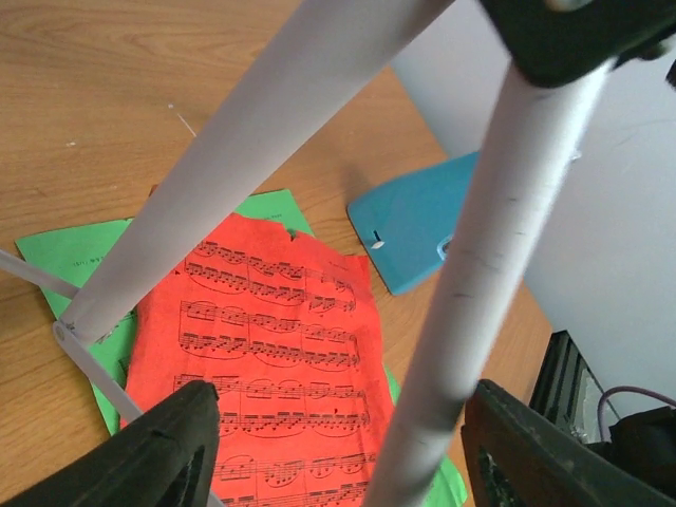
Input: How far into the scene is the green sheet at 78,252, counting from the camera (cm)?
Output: 22.8 cm
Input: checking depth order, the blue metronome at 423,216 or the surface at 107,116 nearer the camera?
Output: The surface at 107,116
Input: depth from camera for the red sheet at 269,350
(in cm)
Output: 28.3 cm
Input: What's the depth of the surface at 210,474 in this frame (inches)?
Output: 3.7 in
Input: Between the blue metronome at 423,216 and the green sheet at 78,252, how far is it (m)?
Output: 0.276 m
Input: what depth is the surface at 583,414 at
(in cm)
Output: 59.9 cm
